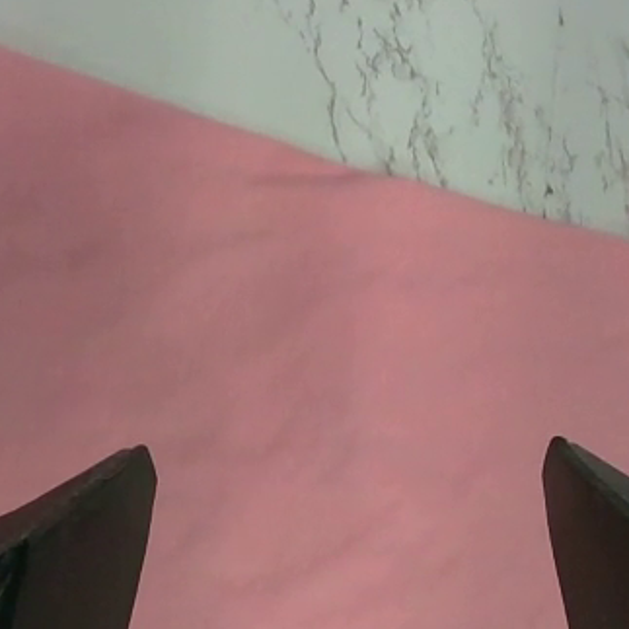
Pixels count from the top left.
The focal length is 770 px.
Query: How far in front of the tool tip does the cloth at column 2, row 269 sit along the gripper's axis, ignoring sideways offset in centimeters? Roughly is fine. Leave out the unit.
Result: 9
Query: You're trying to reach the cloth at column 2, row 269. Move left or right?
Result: left
